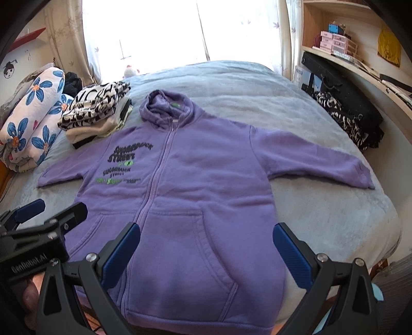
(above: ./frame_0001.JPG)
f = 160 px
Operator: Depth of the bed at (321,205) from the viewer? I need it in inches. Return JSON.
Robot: {"result_in": 10.5}
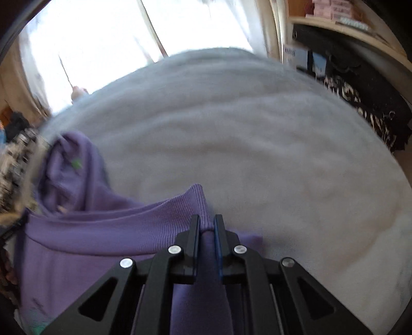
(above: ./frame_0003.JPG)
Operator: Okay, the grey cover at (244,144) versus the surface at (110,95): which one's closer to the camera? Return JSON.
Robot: {"result": "grey cover at (244,144)"}
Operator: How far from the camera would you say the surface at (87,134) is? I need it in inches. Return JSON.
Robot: {"result_in": 13.3}
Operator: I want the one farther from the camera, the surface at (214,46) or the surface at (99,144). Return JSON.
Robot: {"result": "surface at (214,46)"}
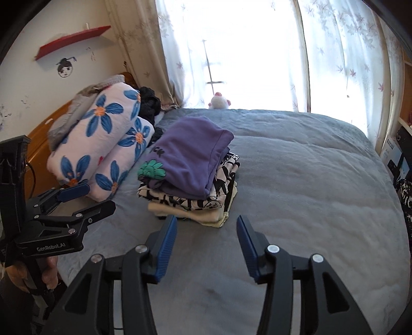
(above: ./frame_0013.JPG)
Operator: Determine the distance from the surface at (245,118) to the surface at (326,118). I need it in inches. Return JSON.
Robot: {"result_in": 23.3}
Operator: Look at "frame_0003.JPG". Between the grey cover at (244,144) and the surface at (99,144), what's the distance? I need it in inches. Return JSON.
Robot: {"result_in": 12.2}
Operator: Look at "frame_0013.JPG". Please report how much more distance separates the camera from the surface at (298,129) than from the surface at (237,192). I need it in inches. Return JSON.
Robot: {"result_in": 7.8}
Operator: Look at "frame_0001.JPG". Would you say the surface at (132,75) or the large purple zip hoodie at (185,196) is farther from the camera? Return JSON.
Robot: {"result": "surface at (132,75)"}
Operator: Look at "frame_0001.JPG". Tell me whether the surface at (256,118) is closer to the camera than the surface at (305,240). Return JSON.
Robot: {"result": false}
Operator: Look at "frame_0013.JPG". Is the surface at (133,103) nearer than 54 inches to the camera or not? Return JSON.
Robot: {"result": true}
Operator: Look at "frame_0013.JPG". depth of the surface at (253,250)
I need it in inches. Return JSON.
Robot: {"result_in": 3.2}
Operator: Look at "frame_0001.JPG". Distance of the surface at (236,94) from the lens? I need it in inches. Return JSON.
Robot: {"result_in": 24.3}
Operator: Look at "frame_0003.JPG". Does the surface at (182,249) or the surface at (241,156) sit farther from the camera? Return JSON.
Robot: {"result": "surface at (241,156)"}
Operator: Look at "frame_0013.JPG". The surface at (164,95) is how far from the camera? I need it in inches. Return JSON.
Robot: {"result_in": 47.4}
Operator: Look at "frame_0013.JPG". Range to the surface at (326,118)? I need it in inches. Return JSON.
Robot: {"result_in": 31.6}
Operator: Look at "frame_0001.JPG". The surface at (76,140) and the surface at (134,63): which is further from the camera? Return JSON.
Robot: {"result": "surface at (134,63)"}
